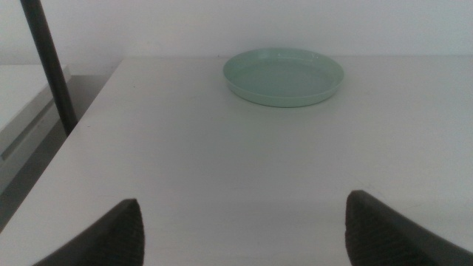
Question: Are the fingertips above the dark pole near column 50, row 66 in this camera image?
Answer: no

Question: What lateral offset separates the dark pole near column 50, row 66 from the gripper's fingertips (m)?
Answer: 0.221 m left

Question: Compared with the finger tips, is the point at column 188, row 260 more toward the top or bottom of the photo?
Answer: bottom

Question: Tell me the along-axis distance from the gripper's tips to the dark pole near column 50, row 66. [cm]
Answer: about 30.0 cm

